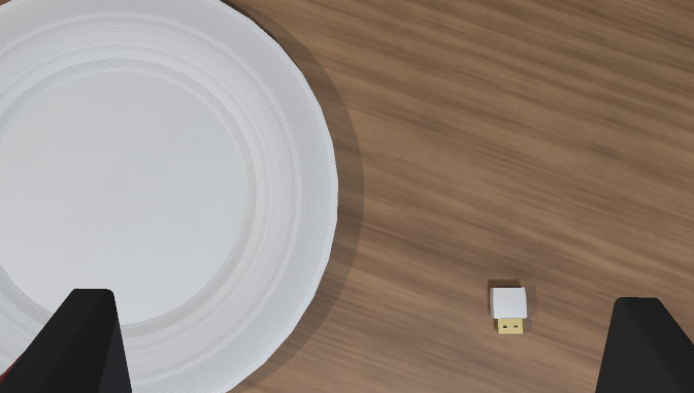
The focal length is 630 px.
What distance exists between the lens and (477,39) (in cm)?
39.2

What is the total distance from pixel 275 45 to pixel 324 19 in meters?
0.040

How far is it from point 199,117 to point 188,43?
0.044 meters

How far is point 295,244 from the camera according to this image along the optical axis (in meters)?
0.355

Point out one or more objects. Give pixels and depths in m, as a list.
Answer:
- plate (114, 187): 0.364 m
- plug (508, 308): 0.359 m

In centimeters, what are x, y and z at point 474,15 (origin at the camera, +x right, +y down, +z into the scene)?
(7.9, -11.2, 39.5)

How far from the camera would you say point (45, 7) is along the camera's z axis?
36.9cm

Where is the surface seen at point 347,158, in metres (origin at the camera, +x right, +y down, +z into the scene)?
(0.000, -0.023, 0.377)

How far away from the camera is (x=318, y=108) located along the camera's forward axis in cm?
36.6

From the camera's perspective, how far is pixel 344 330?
14.22 inches

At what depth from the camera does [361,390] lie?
1.169 ft

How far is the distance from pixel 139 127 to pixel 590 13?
286mm

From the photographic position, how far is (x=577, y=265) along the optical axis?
373mm

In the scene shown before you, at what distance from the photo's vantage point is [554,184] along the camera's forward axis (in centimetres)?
38.0

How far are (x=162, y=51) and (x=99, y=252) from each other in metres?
0.124
